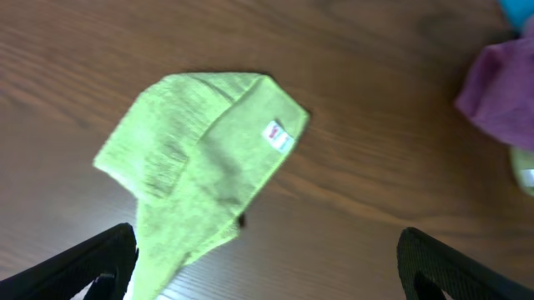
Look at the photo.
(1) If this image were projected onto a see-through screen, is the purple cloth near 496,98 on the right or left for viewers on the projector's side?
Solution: right
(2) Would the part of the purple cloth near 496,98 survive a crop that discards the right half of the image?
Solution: no
